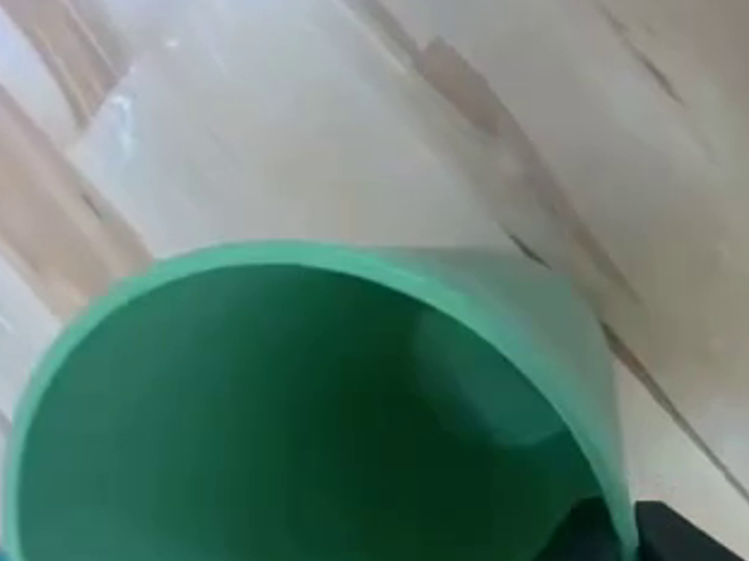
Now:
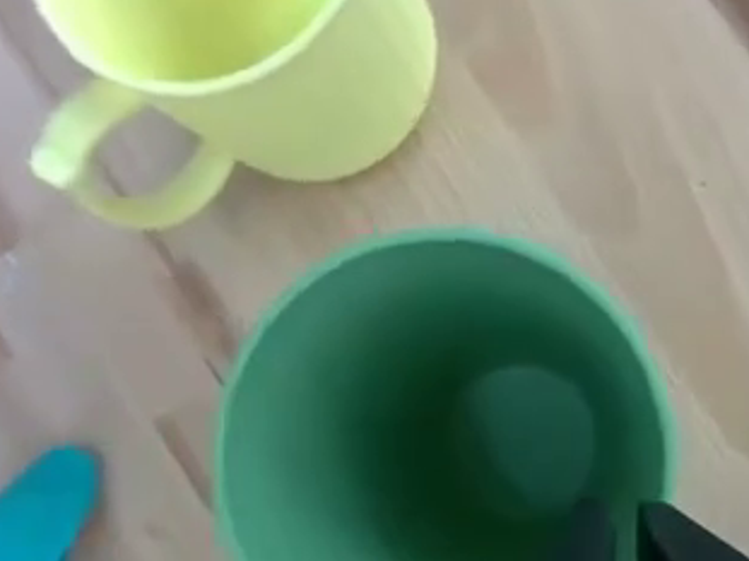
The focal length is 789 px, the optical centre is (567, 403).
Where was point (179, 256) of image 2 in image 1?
[418, 30]
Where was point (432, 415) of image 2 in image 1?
moved
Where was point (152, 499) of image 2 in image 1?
hidden
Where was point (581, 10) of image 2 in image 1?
out of view
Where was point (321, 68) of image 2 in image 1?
out of view
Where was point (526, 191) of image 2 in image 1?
out of view
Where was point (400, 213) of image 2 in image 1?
out of view
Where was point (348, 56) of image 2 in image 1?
out of view
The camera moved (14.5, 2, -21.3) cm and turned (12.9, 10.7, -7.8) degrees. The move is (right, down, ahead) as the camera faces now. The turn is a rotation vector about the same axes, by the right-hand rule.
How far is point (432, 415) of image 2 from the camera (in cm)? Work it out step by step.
In image 1: it moved, so can't triangulate
Depth by eye: about 22.0 cm
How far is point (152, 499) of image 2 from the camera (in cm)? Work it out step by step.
In image 1: hidden, so can't triangulate
Depth by eye: about 42.7 cm
